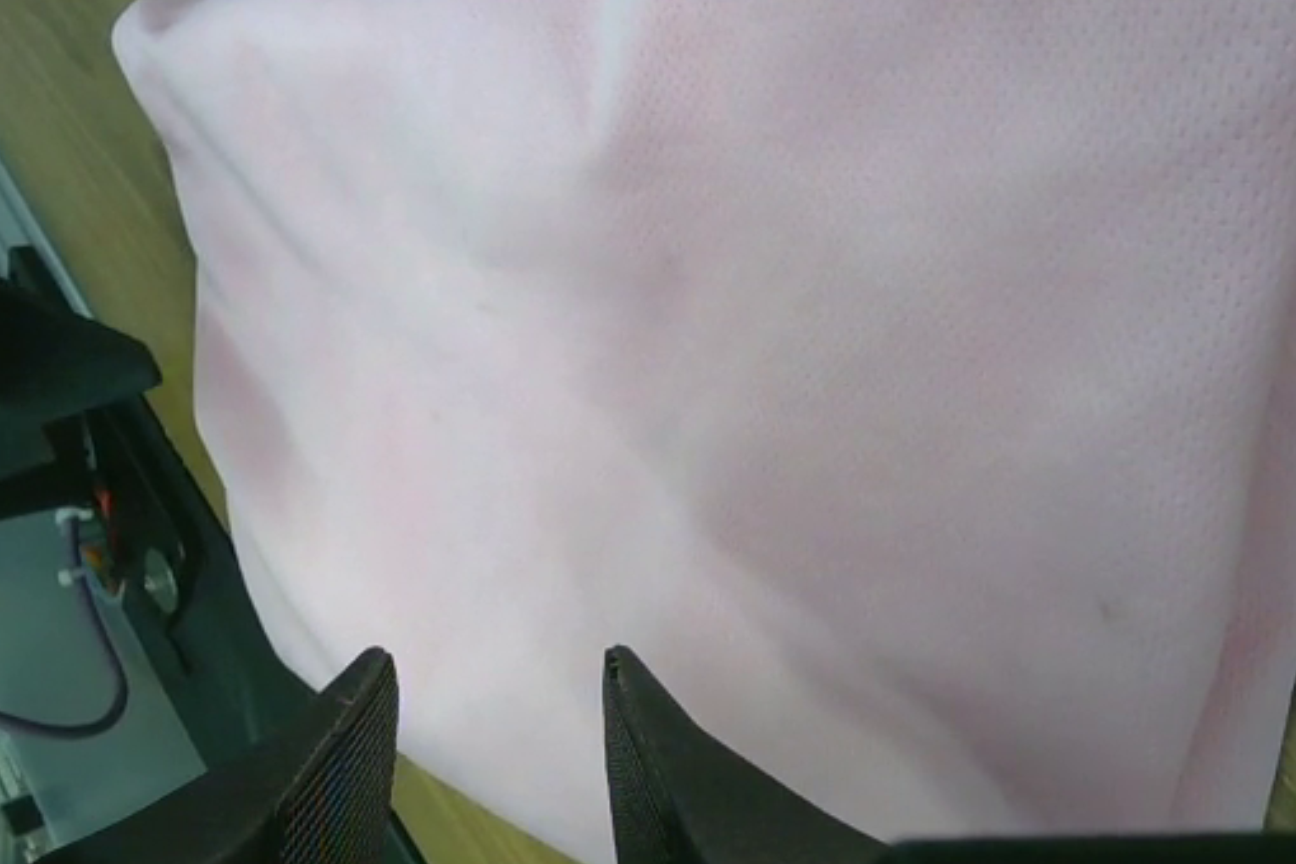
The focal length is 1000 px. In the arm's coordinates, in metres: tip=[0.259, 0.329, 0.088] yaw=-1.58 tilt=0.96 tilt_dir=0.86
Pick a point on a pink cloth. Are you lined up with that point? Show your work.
Pink cloth: pixel (819, 313)
Going straight down, the gripper lands at: (691, 590)
Gap right in the image ≈ 0.022 m
Gap up in the image ≈ 0.050 m
Image right, in the arm's axes = (cos(yaw), sin(yaw)) = (cos(-1.58), sin(-1.58)) = (-0.009, -1.000)
Image up, in the arm's axes = (-sin(yaw), cos(yaw)) = (1.000, -0.009)
Move = gap right * image right + gap up * image up = 0.022 * (-0.009, -1.000) + 0.050 * (1.000, -0.009) = (0.050, -0.022) m
New position = tip + move = (0.259, 0.329) + (0.050, -0.022) = (0.309, 0.307) m
Distance to move = sqrt(0.050^2 + (-0.022)^2) = 0.055 m
Lined up (within 0.02 m)? 0.055 >= 0.02, so no
